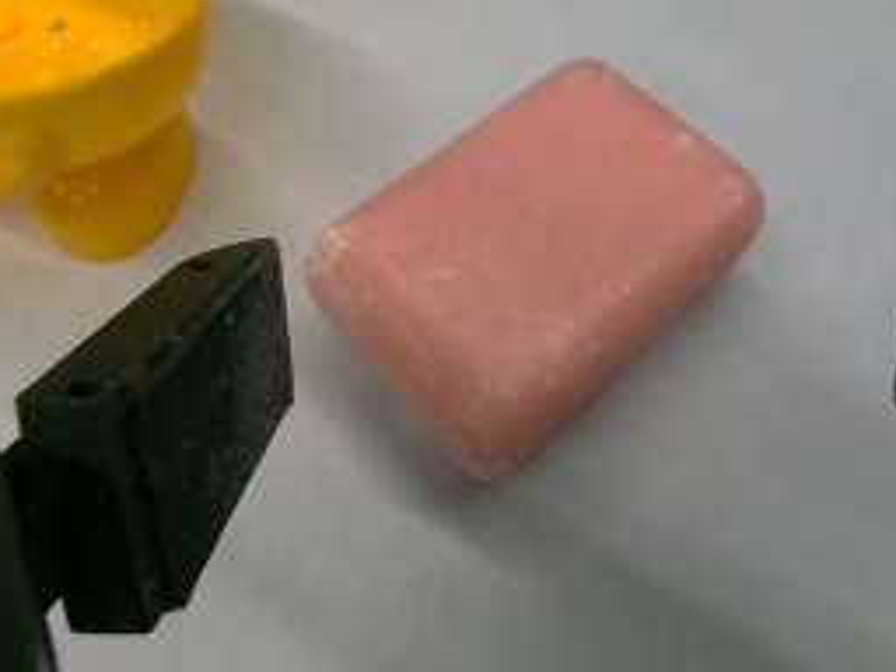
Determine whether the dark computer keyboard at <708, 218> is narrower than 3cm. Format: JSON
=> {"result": null}
